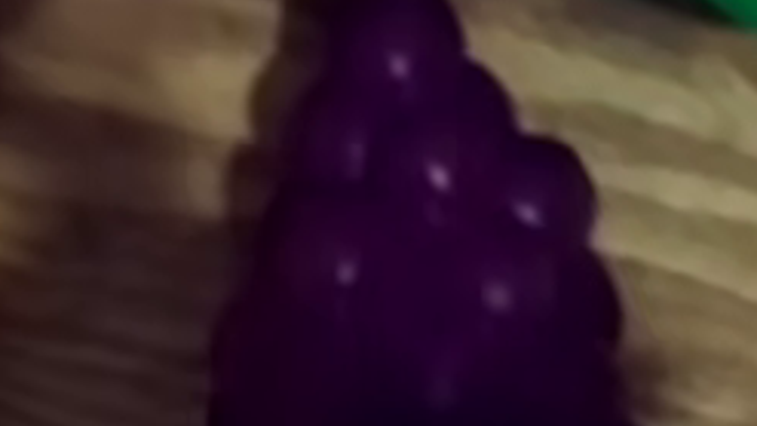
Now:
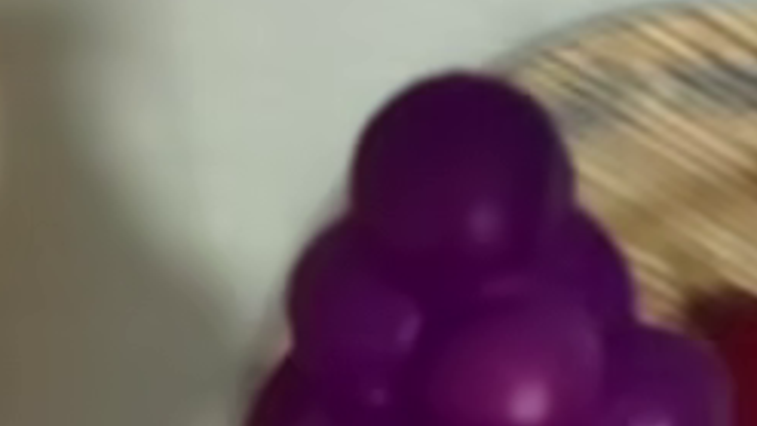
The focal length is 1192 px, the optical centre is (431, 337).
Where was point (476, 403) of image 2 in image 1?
moved
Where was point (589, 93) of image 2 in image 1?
out of view
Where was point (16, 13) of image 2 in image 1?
out of view
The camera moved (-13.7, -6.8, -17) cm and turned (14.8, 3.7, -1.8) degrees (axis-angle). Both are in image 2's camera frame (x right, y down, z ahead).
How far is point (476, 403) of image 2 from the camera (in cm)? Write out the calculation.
In image 1: it moved, so can't triangulate
Depth ≈ 10.5 cm
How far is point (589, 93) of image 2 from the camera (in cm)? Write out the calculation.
In image 1: out of view, so can't triangulate
Depth ≈ 32.8 cm
